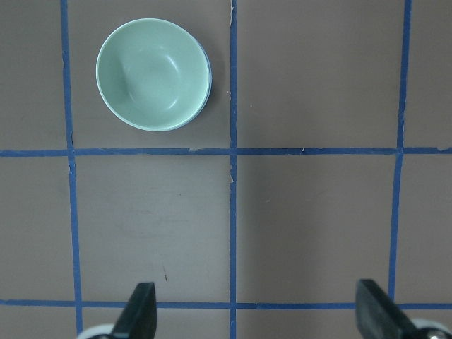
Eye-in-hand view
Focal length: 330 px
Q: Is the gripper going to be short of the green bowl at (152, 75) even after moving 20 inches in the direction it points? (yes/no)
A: No.
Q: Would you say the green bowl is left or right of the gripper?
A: Left.
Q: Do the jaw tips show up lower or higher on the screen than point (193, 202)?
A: Lower.
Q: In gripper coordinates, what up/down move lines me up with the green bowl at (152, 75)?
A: 6.2 inches up.
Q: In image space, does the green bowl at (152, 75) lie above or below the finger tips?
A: Above.
